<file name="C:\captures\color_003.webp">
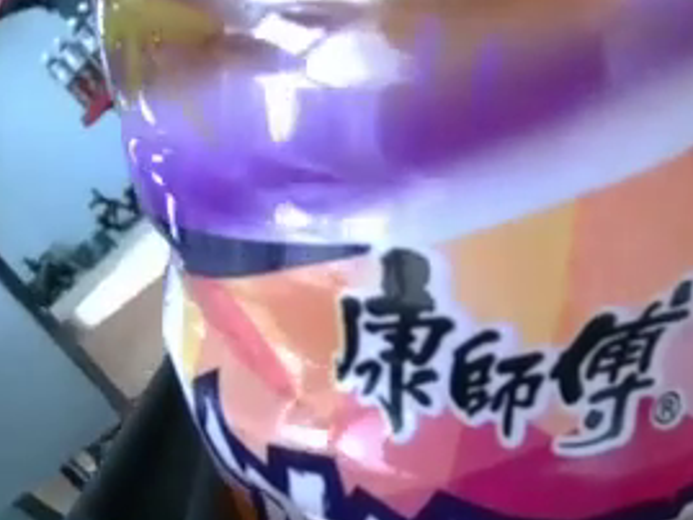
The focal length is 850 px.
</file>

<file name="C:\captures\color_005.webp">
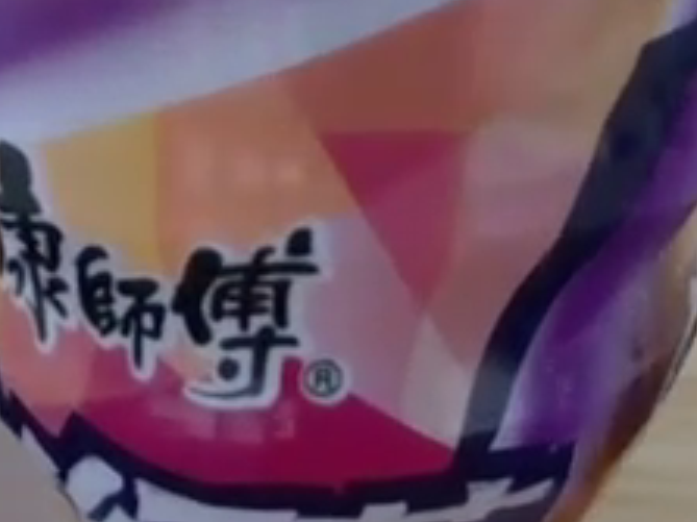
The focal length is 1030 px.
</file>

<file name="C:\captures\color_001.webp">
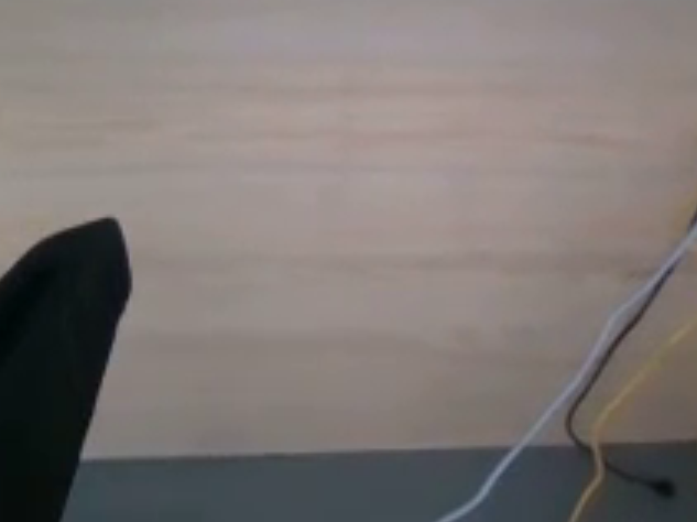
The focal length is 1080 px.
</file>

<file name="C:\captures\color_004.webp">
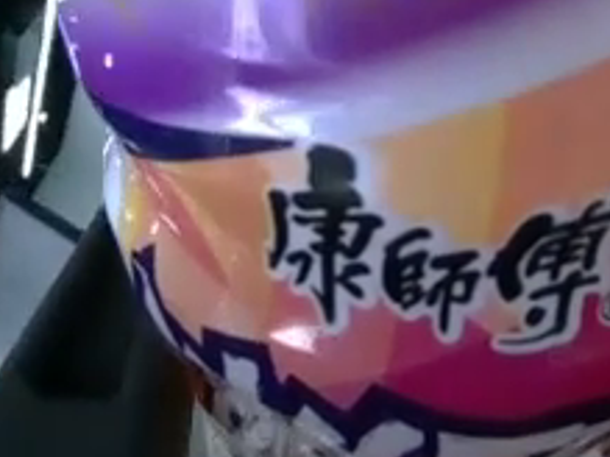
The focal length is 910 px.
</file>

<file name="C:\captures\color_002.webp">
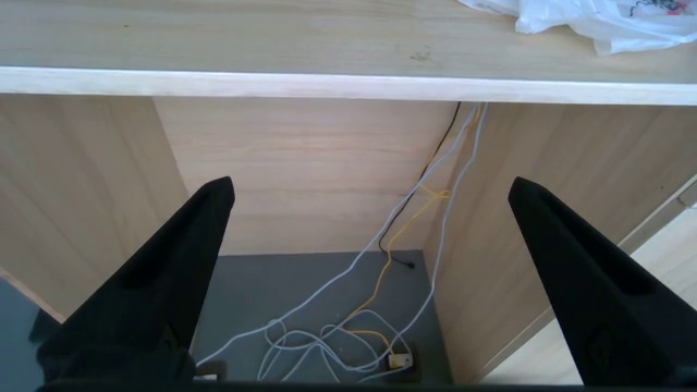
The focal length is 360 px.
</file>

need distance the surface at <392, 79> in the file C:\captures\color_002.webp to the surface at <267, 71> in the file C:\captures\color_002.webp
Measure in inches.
Roughly 3.0 inches in a straight line.
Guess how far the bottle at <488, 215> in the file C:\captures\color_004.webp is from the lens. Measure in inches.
I'd estimate 2.5 inches.
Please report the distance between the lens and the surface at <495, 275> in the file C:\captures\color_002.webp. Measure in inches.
Estimated at 31.2 inches.
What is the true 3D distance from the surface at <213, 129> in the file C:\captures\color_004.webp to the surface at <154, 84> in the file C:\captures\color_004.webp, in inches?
Roughly 0.2 inches.
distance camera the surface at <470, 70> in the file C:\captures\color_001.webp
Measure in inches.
Its depth is about 34.4 inches.
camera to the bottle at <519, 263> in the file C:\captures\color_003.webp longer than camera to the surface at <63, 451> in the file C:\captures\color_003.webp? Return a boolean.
false
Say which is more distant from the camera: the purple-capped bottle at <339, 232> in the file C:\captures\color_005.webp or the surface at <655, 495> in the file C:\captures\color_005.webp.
Farther: the surface at <655, 495> in the file C:\captures\color_005.webp
